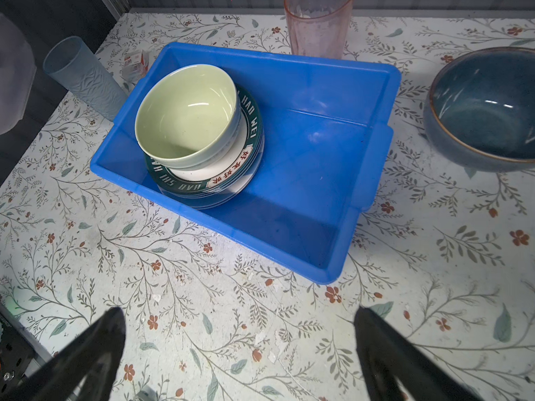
### Seen from the wrist camera, is moving the plastic bin located at column 326, row 101 toward the grey-blue bowl located at column 506, row 107 a move to the right or to the left?
Options: right | left
right

### Would the gripper's fingertips stop short of the grey-blue bowl located at column 506, row 107 on a forward move of 40 cm?
Options: No | Yes
No

